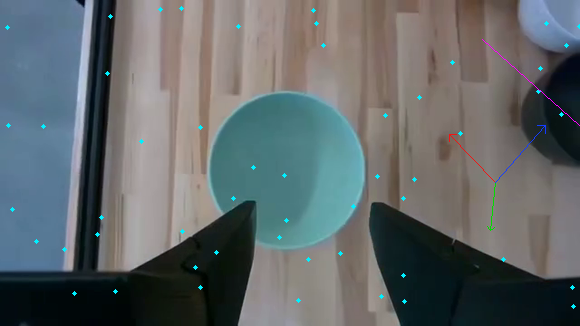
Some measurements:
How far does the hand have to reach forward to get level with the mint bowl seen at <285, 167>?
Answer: Looking down the gripper's axis, the fingertips are behind the mint bowl seen at <285, 167> by 23.3 cm.
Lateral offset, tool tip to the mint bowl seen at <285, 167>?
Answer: The lateral move that lines the hand up with the mint bowl seen at <285, 167> is 1.8 cm left.
